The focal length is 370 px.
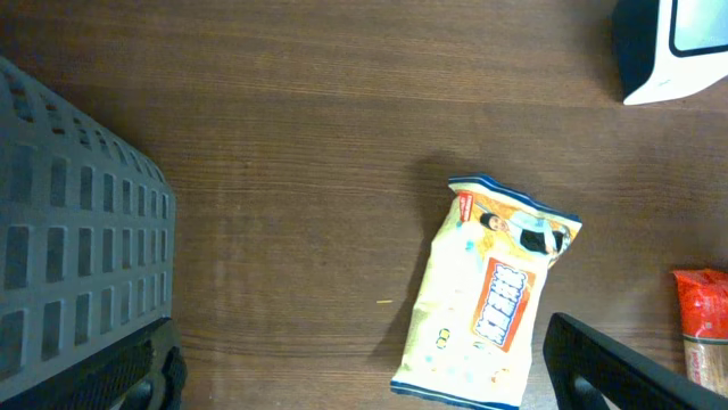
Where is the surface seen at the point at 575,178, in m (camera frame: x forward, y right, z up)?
(0.398, 0.227, 0.030)

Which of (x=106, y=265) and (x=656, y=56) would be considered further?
(x=656, y=56)

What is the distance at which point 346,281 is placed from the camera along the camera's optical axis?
37.4 centimetres

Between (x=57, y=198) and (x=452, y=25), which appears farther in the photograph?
(x=452, y=25)

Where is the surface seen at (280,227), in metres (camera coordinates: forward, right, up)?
(0.375, -0.087, -0.022)

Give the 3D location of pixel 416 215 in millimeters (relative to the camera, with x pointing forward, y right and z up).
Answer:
(385, 53, -10)

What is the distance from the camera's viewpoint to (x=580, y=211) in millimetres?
395

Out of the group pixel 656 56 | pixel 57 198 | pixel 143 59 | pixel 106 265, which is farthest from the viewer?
pixel 143 59

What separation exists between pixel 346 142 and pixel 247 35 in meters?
0.158

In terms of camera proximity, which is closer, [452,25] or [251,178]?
[251,178]

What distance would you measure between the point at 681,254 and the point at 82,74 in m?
0.665

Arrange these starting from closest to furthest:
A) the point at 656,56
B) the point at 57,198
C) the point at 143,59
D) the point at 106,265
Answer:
the point at 57,198
the point at 106,265
the point at 656,56
the point at 143,59

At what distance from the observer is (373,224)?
381mm

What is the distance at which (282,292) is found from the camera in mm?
369

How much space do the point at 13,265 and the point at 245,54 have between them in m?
0.306

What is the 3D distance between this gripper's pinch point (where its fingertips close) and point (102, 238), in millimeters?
200

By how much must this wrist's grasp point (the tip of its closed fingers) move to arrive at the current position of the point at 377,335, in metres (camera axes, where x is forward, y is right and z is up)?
(0.275, 0.012, -0.096)

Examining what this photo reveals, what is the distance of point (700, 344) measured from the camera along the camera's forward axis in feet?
1.236

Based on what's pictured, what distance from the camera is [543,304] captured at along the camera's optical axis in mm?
383

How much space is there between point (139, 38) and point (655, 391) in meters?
0.482

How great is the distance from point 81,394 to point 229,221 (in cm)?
31.9

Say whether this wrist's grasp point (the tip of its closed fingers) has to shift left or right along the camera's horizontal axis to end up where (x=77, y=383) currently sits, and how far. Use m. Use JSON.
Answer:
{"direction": "left", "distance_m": 0.052}

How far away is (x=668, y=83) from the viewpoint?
0.369 m

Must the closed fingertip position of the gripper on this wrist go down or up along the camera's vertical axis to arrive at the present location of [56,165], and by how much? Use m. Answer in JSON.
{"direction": "up", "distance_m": 0.053}

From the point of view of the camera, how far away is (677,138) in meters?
0.410

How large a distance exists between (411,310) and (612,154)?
280 millimetres

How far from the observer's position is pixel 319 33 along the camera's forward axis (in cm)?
39.8
